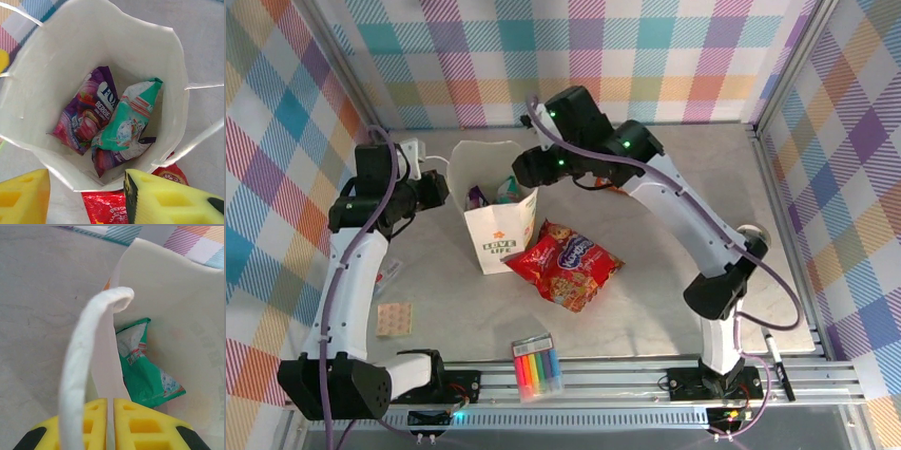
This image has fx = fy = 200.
Q1. Project the fingertip-to-purple packet @ (86, 115) vector onto the approach axis: how long is it (inches)? Number only.
A1. 10

